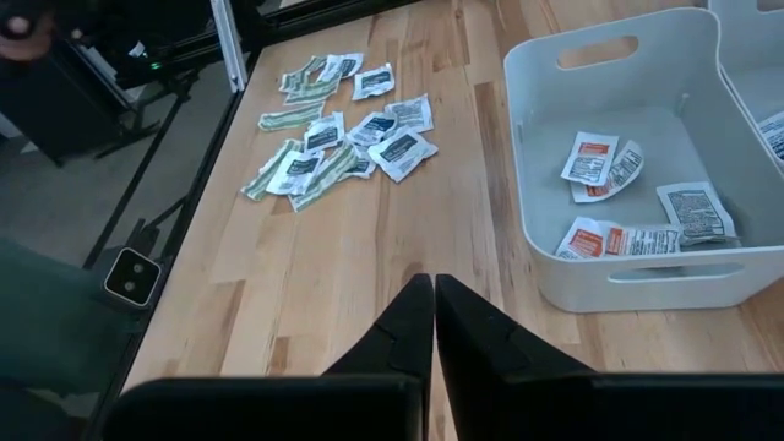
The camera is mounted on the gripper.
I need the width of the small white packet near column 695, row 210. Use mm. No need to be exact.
Roughly 33 mm
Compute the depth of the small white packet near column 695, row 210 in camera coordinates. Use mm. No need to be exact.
Roughly 261 mm
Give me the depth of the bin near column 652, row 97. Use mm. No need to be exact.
Roughly 321 mm
